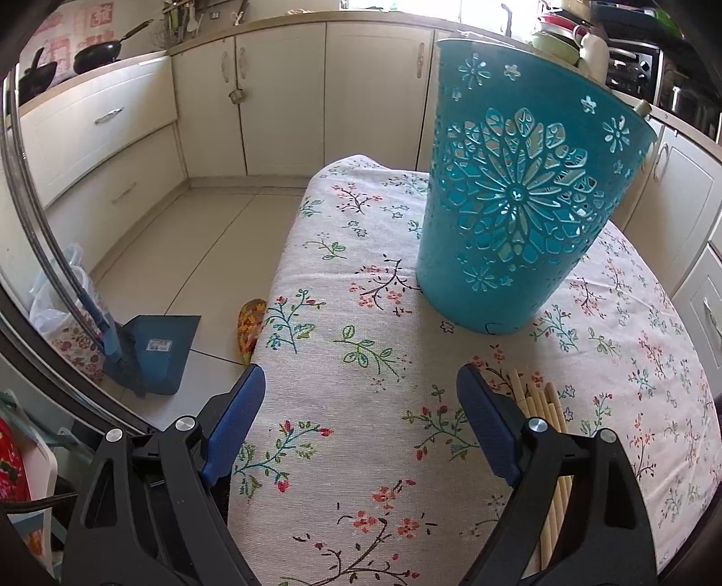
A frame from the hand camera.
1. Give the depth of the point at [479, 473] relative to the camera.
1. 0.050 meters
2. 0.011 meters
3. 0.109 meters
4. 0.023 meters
3
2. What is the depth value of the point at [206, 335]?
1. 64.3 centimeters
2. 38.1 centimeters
1
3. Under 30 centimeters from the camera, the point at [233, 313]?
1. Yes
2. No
2
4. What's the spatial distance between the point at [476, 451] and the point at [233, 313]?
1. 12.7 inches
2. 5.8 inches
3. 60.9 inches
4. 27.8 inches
4
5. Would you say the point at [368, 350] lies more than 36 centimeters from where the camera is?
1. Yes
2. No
2
